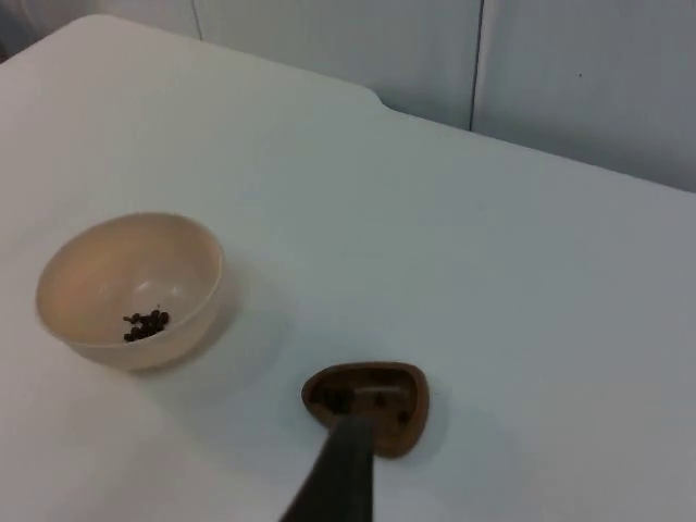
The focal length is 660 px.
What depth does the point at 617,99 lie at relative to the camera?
2.155ft

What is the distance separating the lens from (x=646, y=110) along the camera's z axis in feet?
2.13

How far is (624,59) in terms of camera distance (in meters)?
0.63

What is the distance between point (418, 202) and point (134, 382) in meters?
0.32

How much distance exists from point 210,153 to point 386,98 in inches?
8.80

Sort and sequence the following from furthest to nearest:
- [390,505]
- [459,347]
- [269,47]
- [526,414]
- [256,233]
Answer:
[269,47]
[256,233]
[459,347]
[526,414]
[390,505]

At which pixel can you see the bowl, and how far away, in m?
(127, 273), 0.585 m

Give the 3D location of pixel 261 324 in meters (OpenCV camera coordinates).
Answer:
(-0.073, 0.038, 0.565)

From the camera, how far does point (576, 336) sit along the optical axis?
0.54m

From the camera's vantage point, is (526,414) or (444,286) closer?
(526,414)

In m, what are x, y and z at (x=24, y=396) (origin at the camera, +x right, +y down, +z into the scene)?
(-0.255, 0.092, 0.529)

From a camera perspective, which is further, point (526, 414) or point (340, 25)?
point (340, 25)

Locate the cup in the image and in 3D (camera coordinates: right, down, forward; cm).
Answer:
(400, 405), at (4.1, 9.4, 49.8)

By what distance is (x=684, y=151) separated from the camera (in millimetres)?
658

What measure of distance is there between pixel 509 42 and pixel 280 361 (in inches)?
15.75

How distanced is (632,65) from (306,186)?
33.2cm

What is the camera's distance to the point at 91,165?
731 millimetres

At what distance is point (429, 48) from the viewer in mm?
721

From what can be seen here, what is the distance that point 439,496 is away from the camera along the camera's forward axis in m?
0.45
